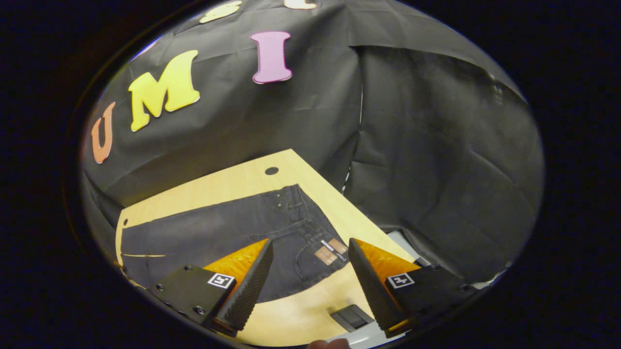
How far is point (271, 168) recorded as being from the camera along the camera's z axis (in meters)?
0.598

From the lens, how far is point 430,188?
27.19 inches

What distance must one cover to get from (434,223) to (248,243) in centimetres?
99.1

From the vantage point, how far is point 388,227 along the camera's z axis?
1017 mm

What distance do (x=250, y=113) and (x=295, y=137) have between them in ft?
0.811

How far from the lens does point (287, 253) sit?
28.5 cm

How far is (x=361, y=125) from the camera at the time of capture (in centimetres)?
79.3

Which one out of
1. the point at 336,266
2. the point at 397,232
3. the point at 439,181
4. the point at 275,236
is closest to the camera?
the point at 336,266

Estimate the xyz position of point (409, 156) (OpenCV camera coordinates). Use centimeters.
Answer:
(52.4, -13.1, 71.4)

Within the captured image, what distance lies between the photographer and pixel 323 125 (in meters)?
0.721

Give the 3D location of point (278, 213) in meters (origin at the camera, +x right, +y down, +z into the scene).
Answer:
(-0.085, 0.103, 0.385)

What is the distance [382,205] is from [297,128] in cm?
80.3

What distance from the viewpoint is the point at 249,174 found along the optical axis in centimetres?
57.0

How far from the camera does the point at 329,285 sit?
0.231 metres

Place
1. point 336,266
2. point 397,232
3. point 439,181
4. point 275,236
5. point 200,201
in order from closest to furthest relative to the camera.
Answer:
point 336,266 < point 275,236 < point 200,201 < point 439,181 < point 397,232

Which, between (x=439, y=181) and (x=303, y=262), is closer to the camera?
(x=303, y=262)

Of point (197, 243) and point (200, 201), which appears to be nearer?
point (197, 243)

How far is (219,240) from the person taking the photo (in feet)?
1.016

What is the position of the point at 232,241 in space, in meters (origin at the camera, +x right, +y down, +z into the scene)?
(-0.188, 0.171, 0.308)

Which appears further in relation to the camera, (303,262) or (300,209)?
(300,209)

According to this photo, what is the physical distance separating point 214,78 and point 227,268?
25.05 inches

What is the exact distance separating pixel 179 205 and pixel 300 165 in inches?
20.60

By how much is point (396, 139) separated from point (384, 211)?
580 mm
